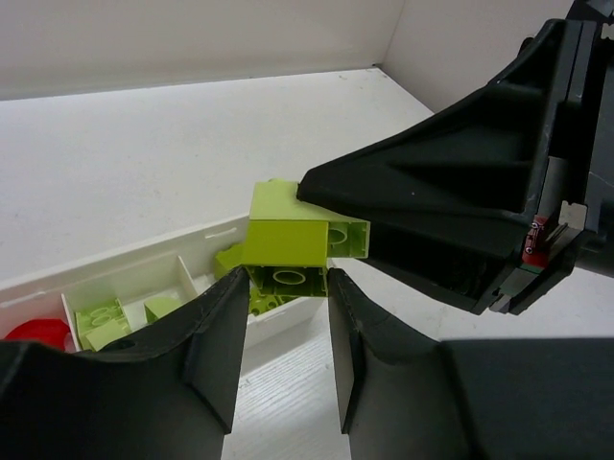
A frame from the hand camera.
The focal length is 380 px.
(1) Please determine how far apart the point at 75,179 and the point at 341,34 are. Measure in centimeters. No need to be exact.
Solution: 52 cm
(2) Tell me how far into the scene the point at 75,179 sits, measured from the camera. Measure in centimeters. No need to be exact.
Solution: 39 cm
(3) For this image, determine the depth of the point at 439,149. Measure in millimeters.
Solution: 142 mm
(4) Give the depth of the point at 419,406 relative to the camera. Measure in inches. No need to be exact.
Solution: 2 in
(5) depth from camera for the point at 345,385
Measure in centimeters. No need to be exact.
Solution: 9 cm
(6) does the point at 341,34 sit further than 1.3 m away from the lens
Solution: no
